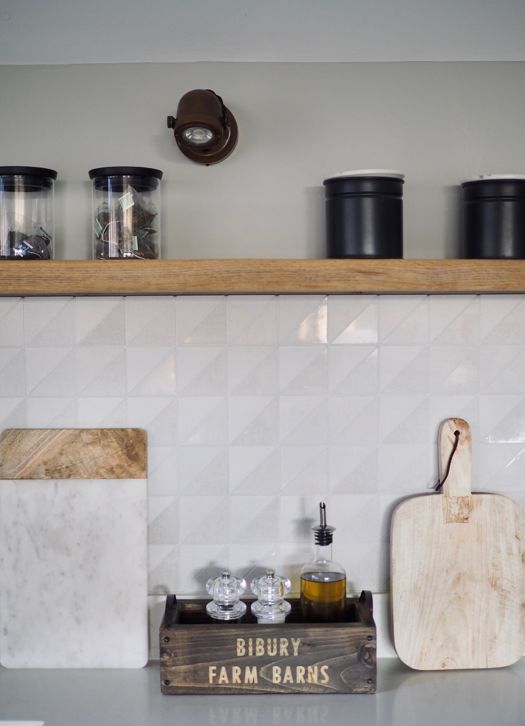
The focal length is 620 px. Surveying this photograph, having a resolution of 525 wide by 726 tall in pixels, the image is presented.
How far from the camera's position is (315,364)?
1323 mm

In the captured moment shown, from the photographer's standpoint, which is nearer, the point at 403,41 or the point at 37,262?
the point at 37,262

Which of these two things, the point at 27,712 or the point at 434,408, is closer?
the point at 27,712

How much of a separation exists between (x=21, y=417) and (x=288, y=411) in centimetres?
56

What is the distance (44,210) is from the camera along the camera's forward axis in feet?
3.88

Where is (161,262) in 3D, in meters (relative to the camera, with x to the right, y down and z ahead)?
(-0.17, -0.17, 1.04)

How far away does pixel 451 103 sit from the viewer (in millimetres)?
1297

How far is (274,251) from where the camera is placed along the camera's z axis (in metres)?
1.30

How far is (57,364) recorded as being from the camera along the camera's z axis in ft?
4.31

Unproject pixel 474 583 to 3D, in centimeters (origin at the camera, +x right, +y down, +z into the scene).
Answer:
(44, 45, 129)

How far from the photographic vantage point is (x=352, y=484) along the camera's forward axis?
4.38 ft

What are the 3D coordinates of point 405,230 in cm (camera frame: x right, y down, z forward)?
(30, -28, 130)

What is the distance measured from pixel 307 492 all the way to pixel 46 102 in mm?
979

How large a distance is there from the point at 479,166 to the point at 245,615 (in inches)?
41.2

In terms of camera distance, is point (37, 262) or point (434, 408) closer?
point (37, 262)

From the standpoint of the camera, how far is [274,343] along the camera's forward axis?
1.32 m

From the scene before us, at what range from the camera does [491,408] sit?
1.33 meters

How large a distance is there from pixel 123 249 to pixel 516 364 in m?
0.84

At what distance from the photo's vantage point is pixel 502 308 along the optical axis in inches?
51.9

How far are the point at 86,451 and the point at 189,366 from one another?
0.28 metres

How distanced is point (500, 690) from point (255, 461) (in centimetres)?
64
